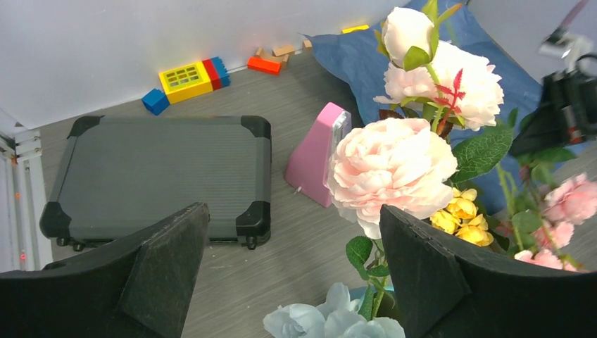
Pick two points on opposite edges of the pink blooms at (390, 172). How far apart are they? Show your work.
Physical size ~ 7.6 cm
Endpoints: (332, 199), (449, 147)
Apparent size = sqrt((449 - 332)**2 + (199 - 147)**2) = 128 px
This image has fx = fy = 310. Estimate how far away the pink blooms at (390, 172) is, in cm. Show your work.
Distance from the camera = focal length * physical size / apparent size = 310 * 7.6 / 128 = 18.4 cm
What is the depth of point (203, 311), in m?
0.482
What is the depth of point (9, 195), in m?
0.580
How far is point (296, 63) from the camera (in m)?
0.740
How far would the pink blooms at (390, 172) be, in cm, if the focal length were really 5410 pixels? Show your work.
Distance from the camera = focal length * physical size / apparent size = 5410 * 7.6 / 128 = 321.2 cm
